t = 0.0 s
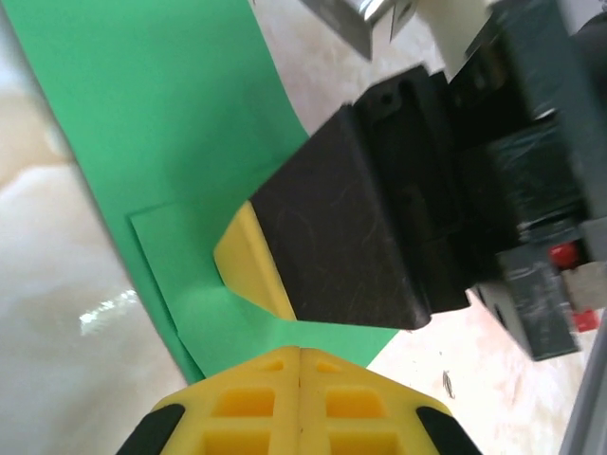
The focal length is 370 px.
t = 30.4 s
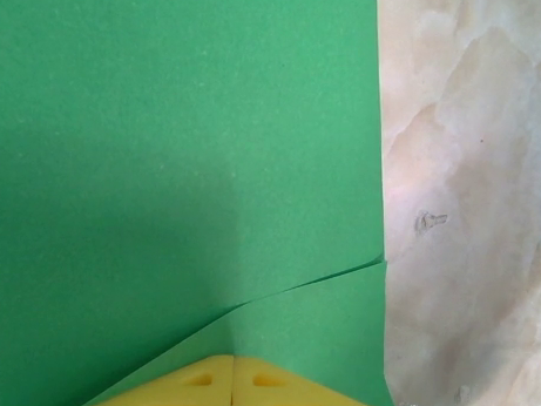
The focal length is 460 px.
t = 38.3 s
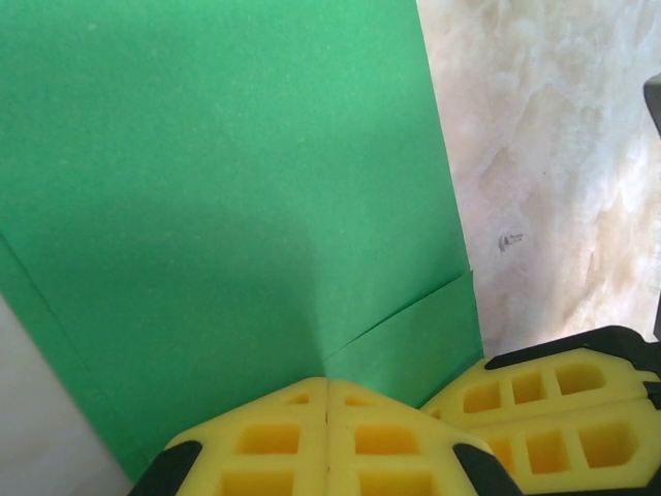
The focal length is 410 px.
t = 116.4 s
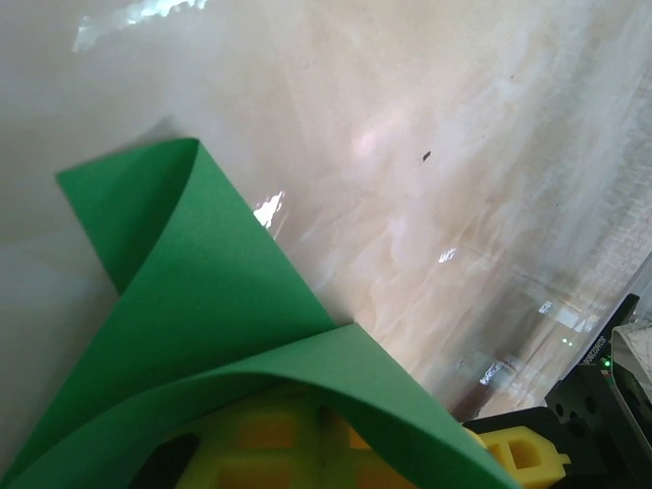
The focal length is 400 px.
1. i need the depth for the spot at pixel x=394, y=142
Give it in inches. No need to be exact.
Roughly 3 in
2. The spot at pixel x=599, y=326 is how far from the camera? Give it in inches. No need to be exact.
Roughly 16 in
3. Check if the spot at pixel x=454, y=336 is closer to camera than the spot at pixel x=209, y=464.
No
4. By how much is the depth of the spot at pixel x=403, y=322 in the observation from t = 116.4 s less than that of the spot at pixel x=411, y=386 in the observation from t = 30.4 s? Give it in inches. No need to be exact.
1 in
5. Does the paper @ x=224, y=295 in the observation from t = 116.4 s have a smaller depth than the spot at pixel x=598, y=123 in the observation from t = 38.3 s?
Yes
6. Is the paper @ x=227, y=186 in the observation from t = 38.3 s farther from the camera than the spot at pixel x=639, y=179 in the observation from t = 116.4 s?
No
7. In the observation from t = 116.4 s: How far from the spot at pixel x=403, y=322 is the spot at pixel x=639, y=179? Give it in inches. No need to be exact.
Roughly 9 in
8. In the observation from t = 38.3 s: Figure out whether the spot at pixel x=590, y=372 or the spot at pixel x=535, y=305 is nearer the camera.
The spot at pixel x=590, y=372
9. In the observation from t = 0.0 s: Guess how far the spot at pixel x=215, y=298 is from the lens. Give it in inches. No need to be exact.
Roughly 5 in
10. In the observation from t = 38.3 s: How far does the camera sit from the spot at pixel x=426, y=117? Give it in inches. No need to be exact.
Roughly 4 in
